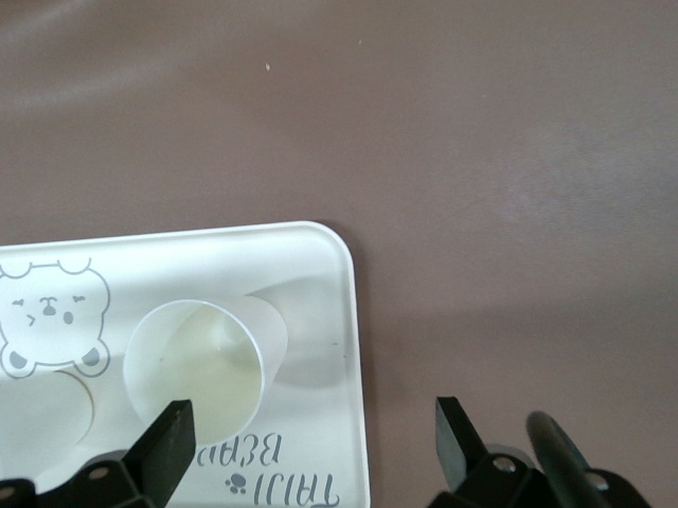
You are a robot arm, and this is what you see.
Question: How far off is the spot at pixel [662, 159] from whoever took this picture in cm? No need to be exact.
Answer: ~25cm

Question: The spot at pixel [363, 86] is how far from the camera in cm? No need to be exact.
Answer: ~27cm

Question: Depth check: is the spot at pixel [630, 348] in front of the spot at pixel [99, 83] from the camera's point of view? Reply YES or NO.
Answer: YES

Question: How far is the spot at pixel [335, 325] from me, looking through this camera in cm? No need to be exact.
Answer: ~28cm

Question: Where along the depth axis is the spot at pixel [191, 123], counting from the camera in cm? No need to be exact.
Answer: ~29cm

Question: Say the depth of the spot at pixel [634, 310]. Measure in cm. No need to be exact.
Answer: ~26cm

